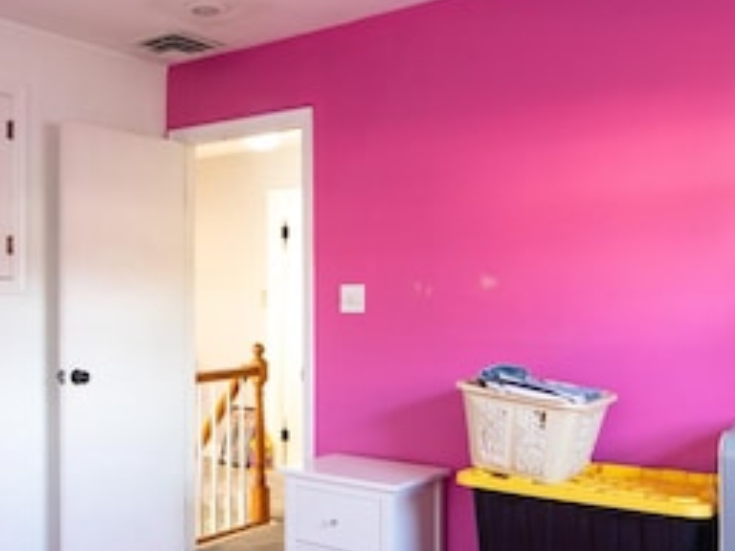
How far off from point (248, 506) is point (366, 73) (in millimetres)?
2715

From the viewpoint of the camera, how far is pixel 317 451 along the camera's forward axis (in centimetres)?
356

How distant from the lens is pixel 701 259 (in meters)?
2.79

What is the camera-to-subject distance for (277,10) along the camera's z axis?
3.36 meters

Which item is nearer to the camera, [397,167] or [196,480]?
[397,167]

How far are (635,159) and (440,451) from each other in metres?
1.30

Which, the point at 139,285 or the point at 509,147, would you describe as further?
the point at 139,285

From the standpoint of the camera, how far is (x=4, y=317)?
3357 millimetres

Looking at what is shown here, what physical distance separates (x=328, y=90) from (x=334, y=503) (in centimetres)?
175

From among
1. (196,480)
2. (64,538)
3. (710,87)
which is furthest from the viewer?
(196,480)

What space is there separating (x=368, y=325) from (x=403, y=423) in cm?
43

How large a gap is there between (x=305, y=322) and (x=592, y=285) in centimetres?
126

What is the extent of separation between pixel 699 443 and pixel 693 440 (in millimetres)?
18

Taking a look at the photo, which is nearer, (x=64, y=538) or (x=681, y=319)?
(x=681, y=319)

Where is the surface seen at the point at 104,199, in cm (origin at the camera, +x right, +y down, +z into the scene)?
(-119, -34, 360)

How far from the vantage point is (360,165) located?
139 inches

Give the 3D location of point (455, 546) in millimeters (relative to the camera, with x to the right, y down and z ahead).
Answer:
(325, 1058, 3229)

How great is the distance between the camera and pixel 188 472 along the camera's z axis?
4.03 metres

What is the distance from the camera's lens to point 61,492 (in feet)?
11.0

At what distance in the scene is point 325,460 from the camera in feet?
11.2

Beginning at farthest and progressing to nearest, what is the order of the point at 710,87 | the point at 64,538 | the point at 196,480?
the point at 196,480
the point at 64,538
the point at 710,87

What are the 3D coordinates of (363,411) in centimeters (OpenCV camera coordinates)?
(-3, 58, 349)

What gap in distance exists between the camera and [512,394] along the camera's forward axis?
258 cm
